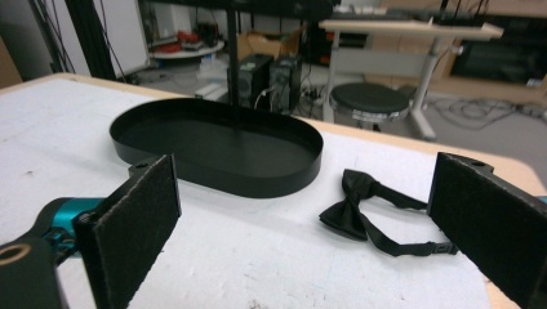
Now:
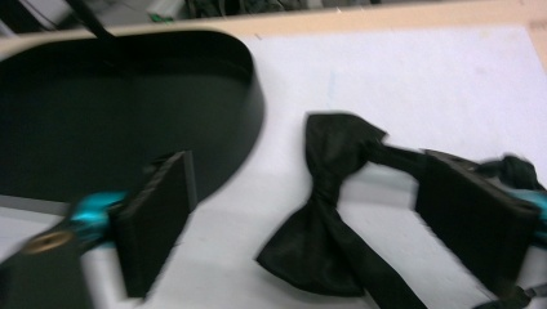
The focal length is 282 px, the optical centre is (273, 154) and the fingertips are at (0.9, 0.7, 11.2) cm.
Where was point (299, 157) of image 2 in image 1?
[338, 186]
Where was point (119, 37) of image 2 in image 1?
[243, 108]
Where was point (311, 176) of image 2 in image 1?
[345, 193]
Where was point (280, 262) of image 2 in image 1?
[330, 219]
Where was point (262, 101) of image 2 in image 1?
[320, 160]
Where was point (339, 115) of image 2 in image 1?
[360, 172]
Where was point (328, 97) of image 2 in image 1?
[354, 166]
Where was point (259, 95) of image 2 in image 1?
[320, 157]
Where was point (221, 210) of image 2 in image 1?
[295, 200]
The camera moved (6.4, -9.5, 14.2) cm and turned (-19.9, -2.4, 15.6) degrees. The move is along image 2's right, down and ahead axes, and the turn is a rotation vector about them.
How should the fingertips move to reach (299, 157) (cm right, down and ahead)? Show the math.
Same point in image 1: (338, 186)
Lens distortion: small
Corrected for the turn = (338, 186) rotated by (19.9, 2.4, -15.6) degrees = (346, 66)
Shift in y = 66 - 157 = -91 px
Pixels from centre = 66 - 154 = -88 px
Depth = (focal length × move down - pixels from centre × move ahead) / shift = (282 × (-9.5) - (-88) × 14.2) / (-91) = (-2679 - (-1249.6)) / (-91) = -1429.4 / (-91) = 15.7 cm
Right of the camera = (x - centre x) × depth / focal length = (299 - 273) × 15.7 / 282 = 1.4 cm
Down from the camera = (y - centre y) × depth / focal length = (157 - 154) × 15.7 / 282 = 0.2 cm
Offset = (right, down, depth) - fingertips = (1.4, 0.2, 15.7) - (0.9, 0.7, 11.2) = (0.5, -0.5, 4.5) cm
Between the fingers? no
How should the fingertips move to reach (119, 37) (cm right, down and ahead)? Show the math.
Same point in image 1: (243, 108)
Lens distortion: small
Corrected for the turn = (243, 108) rotated by (19.9, 2.4, -15.6) degrees = (225, 8)
Shift in x = 225 - 119 = 106 px
Pixels from centre = 225 - 273 = -48 px
Depth = (focal length × move right - pixels from centre × move ahead) / shift = (282 × 6.4 - (-48) × 14.2) / 106 = (1804.8 - (-681.6)) / 106 = 2486.4 / 106 = 23.5 cm
Right of the camera ≈ -13.0 cm
Down from the camera ≈ -9.8 cm
Offset = (right, down, depth) - fingertips = (-13.0, -9.8, 23.5) - (0.9, 0.7, 11.2) = (-13.9, -10.5, 12.3) cm
Between the fingers? no
